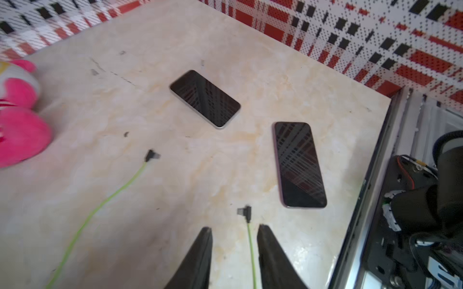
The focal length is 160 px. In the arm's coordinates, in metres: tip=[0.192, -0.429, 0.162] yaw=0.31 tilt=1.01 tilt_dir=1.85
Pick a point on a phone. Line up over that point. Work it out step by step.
Phone: pixel (211, 102)
Where the gripper would land: (228, 241)
Offset right in the image ~ -0.037 m
Offset up in the image ~ 0.228 m
Image right, in the arm's axes = (cos(yaw), sin(yaw)) = (cos(0.31), sin(0.31)) = (0.952, 0.305)
Image up, in the arm's axes = (-sin(yaw), cos(yaw)) = (-0.305, 0.952)
Move = offset right * image right + offset up * image up = -0.037 * (0.952, 0.305) + 0.228 * (-0.305, 0.952) = (-0.105, 0.206) m
Target = tip + move = (0.192, -0.429) + (-0.105, 0.206) = (0.087, -0.223) m
Distance to move = sqrt((-0.105)**2 + 0.206**2) = 0.231 m
Lined up to begin with (within 0.02 m)? 0.231 >= 0.02, so no
